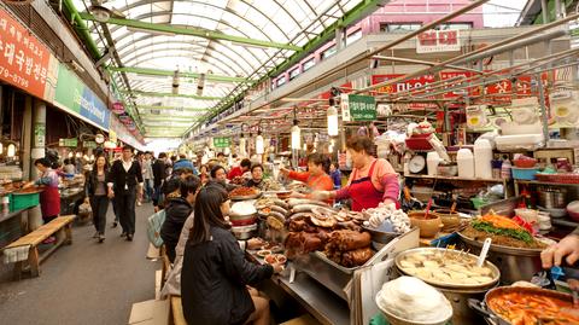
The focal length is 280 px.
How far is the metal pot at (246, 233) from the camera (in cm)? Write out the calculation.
Edge pixels: (231, 230), (257, 227)
Physical size ≈ 28.9 cm
Size in the image = sqrt((257 - 231)^2 + (230 - 227)^2) = 26 px
Depth = focal length * physical size / size in the image = 280 * 28.9 / 26 = 311.2 cm
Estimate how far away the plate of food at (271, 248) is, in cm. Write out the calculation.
Edge pixels: (259, 250), (283, 250)
Physical size ≈ 24.9 cm
Size in the image = 283 - 259 = 24 px
Depth = focal length * physical size / size in the image = 280 * 24.9 / 24 = 290.5 cm
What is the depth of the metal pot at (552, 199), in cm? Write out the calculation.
Edge pixels: (539, 197), (564, 197)
Physical size ≈ 33.5 cm
Size in the image = 564 - 539 = 25 px
Depth = focal length * physical size / size in the image = 280 * 33.5 / 25 = 375.2 cm
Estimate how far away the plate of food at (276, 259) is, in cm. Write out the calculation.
Edge pixels: (263, 258), (286, 259)
Physical size ≈ 21.2 cm
Size in the image = sqrt((286 - 263)^2 + (259 - 258)^2) = 23 px
Depth = focal length * physical size / size in the image = 280 * 21.2 / 23 = 258.1 cm
